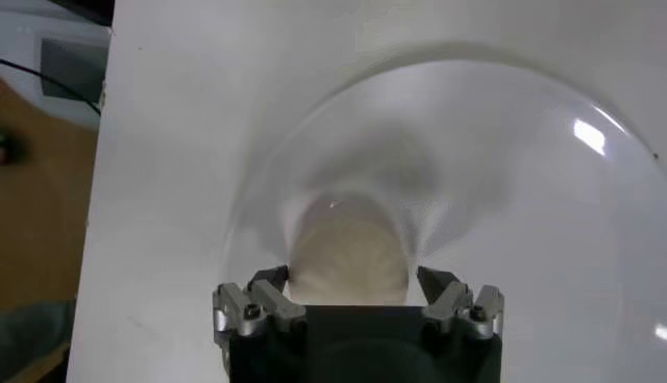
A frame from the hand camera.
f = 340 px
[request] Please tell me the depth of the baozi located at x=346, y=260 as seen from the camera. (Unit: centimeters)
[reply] 21.7cm
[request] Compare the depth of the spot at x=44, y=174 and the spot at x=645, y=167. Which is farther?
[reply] the spot at x=44, y=174
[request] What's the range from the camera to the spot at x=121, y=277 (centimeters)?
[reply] 24.6cm
